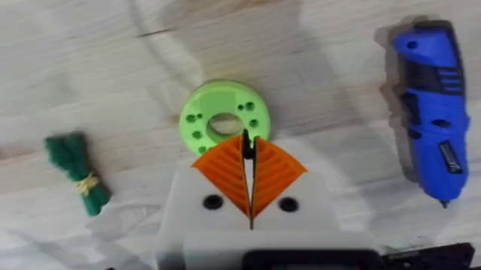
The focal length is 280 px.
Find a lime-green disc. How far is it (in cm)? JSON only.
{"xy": [222, 97], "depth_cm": 25.1}
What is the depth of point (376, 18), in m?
0.239
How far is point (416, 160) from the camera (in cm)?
29.3
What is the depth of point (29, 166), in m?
0.310
